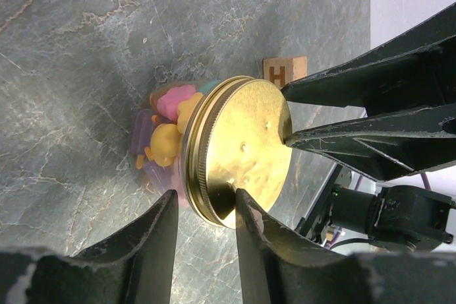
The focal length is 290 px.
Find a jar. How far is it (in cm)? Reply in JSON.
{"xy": [209, 150], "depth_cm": 12.8}
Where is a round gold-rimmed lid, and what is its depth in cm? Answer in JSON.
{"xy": [236, 155], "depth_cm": 14.2}
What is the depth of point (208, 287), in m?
0.257
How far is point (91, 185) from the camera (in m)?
0.157
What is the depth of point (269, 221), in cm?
9.8
